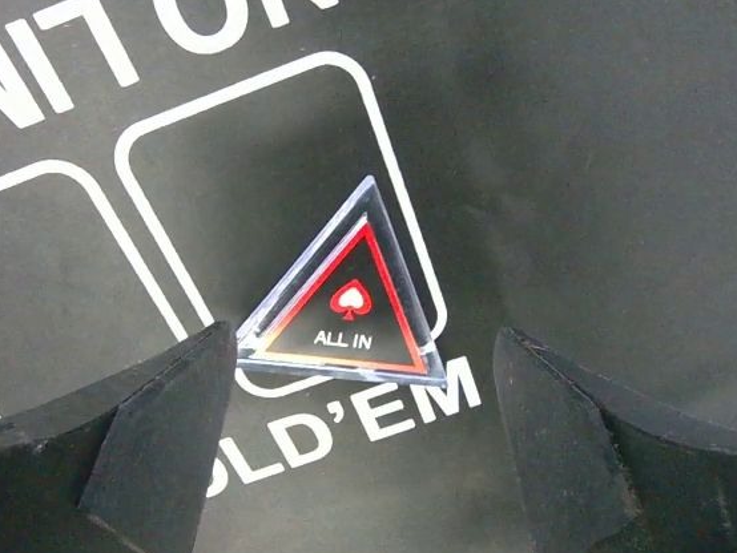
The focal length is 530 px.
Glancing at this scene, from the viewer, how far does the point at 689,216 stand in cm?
16.1

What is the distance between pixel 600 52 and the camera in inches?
5.44

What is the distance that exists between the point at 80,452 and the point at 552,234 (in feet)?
0.443

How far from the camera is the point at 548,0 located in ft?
0.432

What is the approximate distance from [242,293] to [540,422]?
3.65 inches

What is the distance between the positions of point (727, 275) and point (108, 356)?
0.202m

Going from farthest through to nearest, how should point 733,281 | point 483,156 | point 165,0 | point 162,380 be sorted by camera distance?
point 733,281 > point 483,156 > point 165,0 > point 162,380

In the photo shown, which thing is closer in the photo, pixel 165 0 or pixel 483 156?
pixel 165 0

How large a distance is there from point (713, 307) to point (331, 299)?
13.1 centimetres

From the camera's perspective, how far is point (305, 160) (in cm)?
14.3

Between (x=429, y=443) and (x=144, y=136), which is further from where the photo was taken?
(x=429, y=443)

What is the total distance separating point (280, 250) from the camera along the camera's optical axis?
0.154 metres

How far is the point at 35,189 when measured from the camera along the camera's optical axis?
0.140 m

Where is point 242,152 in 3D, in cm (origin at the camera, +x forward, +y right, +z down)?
(14.1, -3.4, -3.4)

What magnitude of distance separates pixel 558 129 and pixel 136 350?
0.142 m

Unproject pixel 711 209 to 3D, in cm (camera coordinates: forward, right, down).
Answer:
(16.1, 10.7, -2.1)

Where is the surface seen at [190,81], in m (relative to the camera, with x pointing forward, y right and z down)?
(0.133, -0.045, -0.050)

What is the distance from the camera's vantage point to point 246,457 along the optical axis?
185 mm

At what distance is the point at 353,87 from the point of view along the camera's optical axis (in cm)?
13.7

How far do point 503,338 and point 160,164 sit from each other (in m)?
0.103

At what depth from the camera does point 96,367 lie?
165mm

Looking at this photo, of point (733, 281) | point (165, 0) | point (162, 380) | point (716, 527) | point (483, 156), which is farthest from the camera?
point (733, 281)

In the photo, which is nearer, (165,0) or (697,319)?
(165,0)
